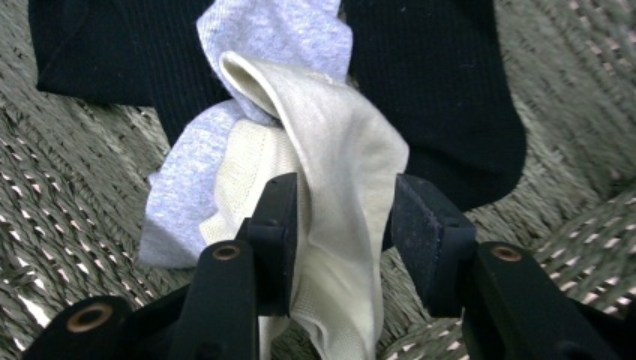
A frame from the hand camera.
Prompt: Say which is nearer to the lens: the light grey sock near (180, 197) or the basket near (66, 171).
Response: The light grey sock

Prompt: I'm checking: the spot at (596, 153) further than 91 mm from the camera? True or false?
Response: True

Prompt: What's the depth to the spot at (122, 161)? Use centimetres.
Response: 18.3 cm

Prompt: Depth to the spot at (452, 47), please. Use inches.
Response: 6.2 in

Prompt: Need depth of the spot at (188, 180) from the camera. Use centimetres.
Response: 14.7 cm

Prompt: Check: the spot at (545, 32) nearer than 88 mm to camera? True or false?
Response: False

